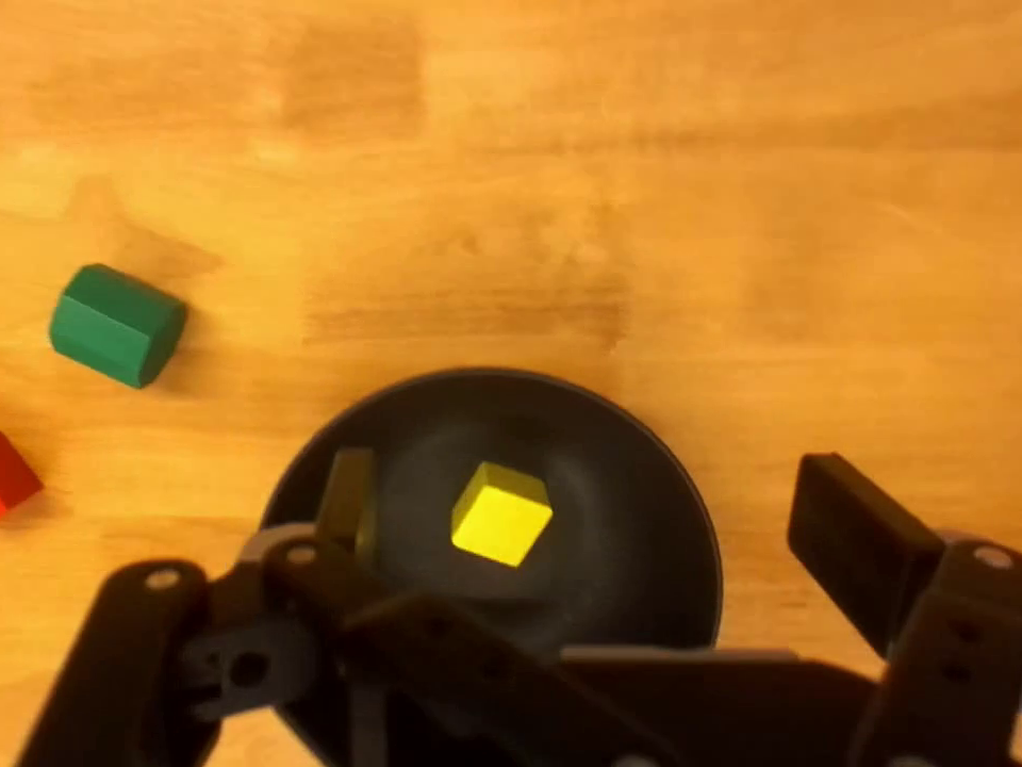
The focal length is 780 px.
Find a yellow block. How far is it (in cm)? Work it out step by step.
Pixel: (499, 518)
Edges: (486, 558), (517, 471)
Size in pixels = √((517 − 486)² + (558 − 471)²) = 92 px
Actual size ≈ 3.8 cm
Depth = focal length × actual size / size in pixels = 780 × 3.8 / 92 = 32.2 cm
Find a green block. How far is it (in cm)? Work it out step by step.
Pixel: (116, 328)
Edges: (96, 369), (137, 280)
Size in pixels = √((137 − 96)² + (369 − 280)²) = 98 px
Actual size ≈ 3.8 cm
Depth = focal length × actual size / size in pixels = 780 × 3.8 / 98 = 30.2 cm
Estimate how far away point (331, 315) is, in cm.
32.9
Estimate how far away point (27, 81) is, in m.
0.313
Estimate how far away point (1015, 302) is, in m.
0.315
